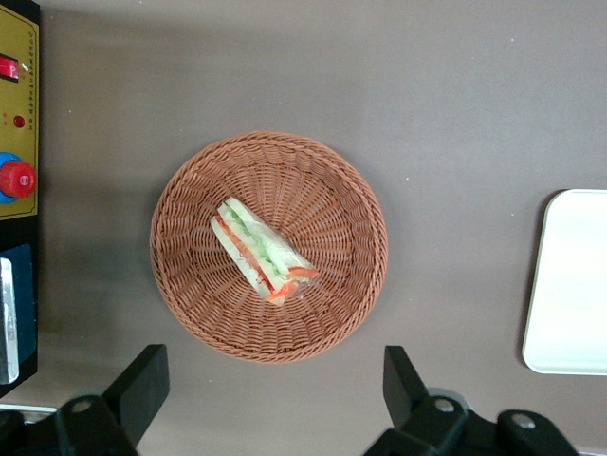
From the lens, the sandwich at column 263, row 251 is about 42 centimeters away.
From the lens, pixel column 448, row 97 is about 47 centimeters away.
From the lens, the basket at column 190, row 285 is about 49 centimeters away.
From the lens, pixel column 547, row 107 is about 47 centimeters away.
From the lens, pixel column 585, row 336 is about 52 centimeters away.
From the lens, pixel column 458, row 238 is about 50 centimeters away.
